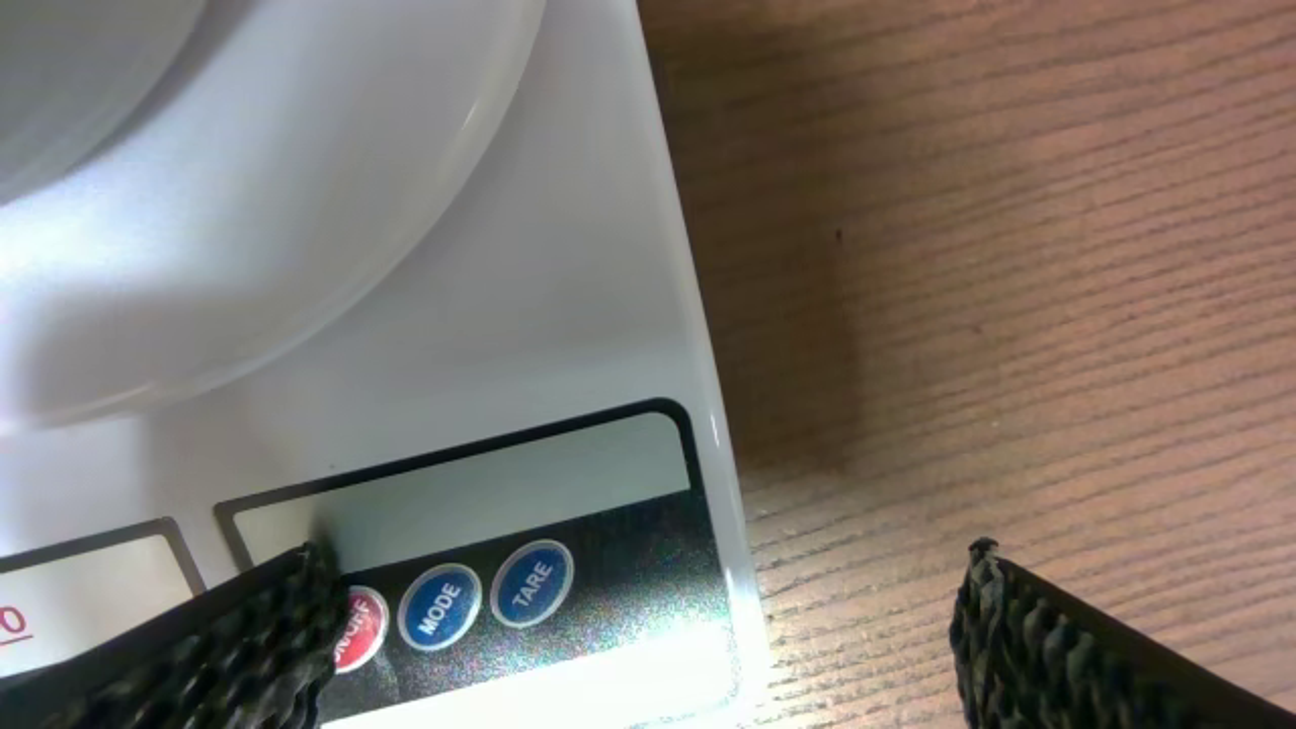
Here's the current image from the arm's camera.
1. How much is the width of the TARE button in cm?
1.5 cm.
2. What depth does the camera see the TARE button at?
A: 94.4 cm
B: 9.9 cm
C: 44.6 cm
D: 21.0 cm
B
